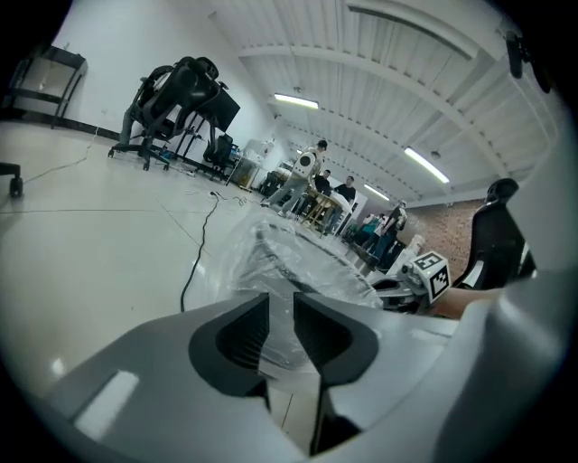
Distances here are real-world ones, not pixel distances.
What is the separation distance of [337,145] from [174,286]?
5248mm

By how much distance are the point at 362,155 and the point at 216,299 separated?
5.002 metres

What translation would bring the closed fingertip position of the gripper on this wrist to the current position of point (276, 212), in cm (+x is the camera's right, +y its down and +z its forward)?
(-18.9, -39.9, 259.8)

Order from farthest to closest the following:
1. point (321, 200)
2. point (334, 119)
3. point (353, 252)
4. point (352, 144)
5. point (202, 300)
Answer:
point (352, 144) → point (334, 119) → point (321, 200) → point (353, 252) → point (202, 300)

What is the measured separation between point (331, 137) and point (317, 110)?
1.168m

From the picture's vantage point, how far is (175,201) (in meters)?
0.697

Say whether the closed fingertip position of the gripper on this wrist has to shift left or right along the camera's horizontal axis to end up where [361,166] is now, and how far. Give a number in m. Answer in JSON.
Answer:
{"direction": "right", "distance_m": 2.758}

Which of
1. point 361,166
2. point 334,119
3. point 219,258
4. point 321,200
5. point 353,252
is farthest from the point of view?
point 361,166

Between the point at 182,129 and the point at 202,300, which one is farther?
the point at 182,129

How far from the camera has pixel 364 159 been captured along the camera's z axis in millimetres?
3876

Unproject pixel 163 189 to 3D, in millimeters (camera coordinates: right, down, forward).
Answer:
(-833, -273, 730)

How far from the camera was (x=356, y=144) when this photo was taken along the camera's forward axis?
11.224ft

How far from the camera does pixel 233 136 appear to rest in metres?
3.158

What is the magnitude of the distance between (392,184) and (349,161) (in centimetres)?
179.1

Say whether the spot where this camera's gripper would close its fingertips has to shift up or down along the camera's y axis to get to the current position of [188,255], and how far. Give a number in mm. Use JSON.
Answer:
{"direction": "down", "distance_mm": 35}

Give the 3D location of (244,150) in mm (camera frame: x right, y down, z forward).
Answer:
(-1270, -2415, 3755)

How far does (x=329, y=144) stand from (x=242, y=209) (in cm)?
446.3

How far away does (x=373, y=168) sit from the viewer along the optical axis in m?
4.008

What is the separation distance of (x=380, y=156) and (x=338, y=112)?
1.766m

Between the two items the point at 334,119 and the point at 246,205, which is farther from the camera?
the point at 334,119

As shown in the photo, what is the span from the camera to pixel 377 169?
3.919 metres

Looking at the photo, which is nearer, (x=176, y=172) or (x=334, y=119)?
(x=176, y=172)

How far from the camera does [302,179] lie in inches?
95.29

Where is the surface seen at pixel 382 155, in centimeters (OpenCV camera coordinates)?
(274.2, -210.9, 311.9)

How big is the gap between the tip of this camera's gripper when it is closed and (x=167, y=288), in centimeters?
34.2

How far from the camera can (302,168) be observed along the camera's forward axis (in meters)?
2.246

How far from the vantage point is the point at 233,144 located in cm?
310.3
